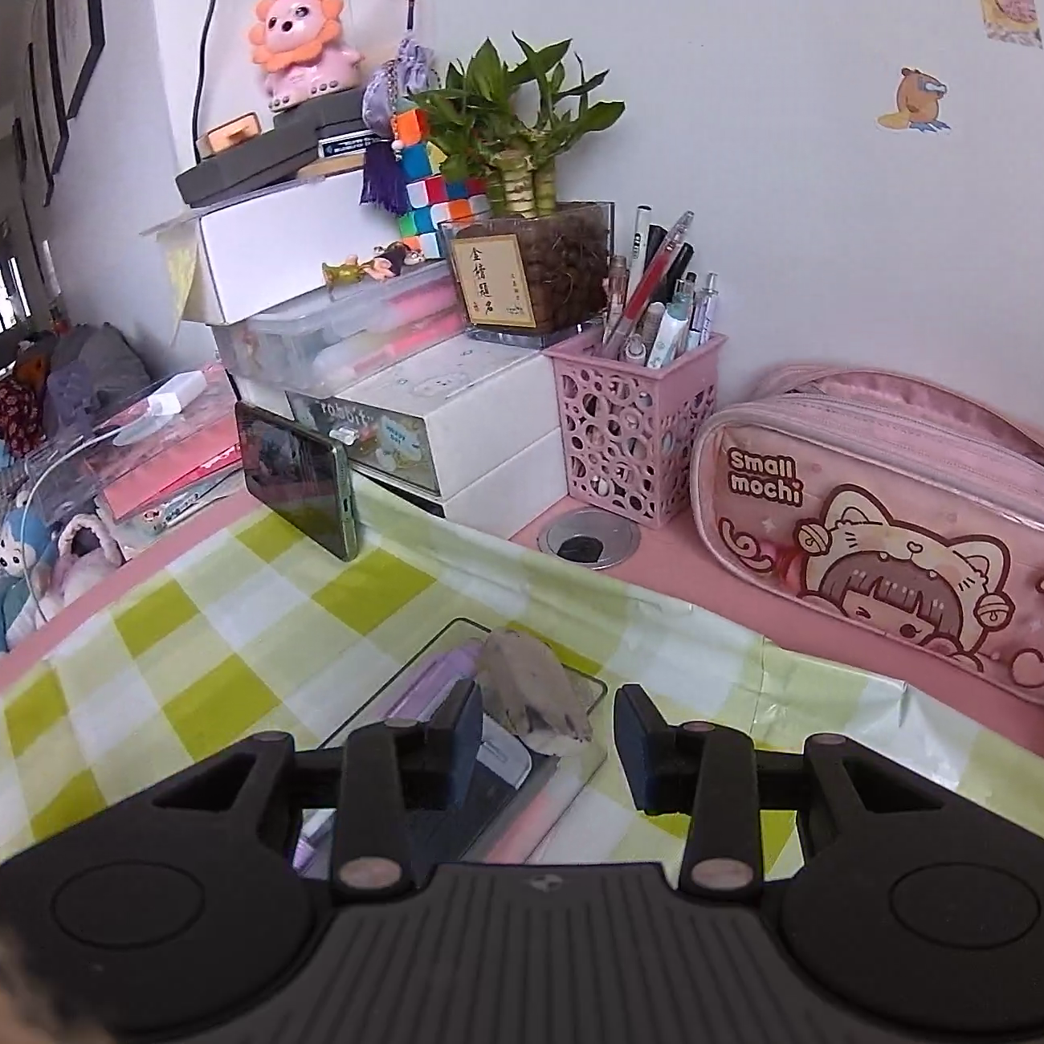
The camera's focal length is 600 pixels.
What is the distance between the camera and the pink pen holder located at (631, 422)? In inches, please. approximately 12.2 in
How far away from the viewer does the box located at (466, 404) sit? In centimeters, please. approximately 28.4 cm
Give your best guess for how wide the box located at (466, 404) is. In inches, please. approximately 4.8 in
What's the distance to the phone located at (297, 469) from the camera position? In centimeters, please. approximately 34.8 cm
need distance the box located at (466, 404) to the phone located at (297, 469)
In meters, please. approximately 0.134 m
